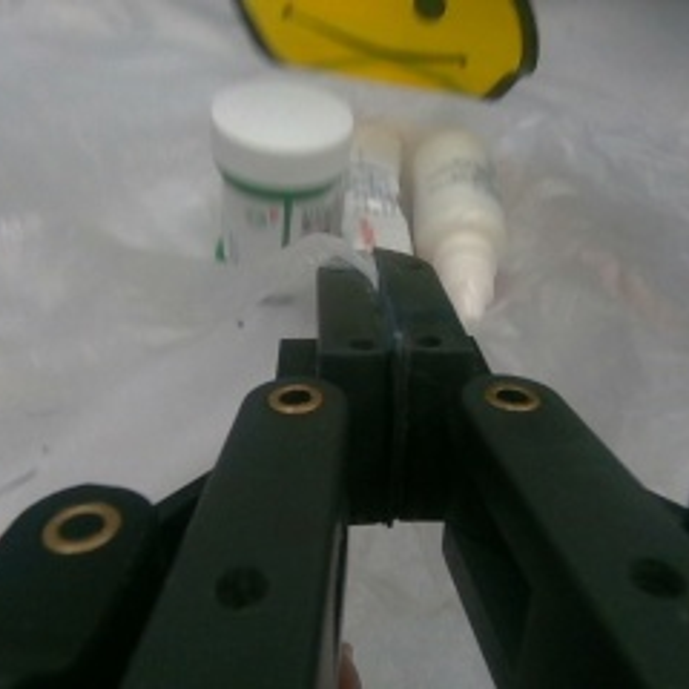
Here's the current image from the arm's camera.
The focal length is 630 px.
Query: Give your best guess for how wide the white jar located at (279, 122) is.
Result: approximately 0.040 m
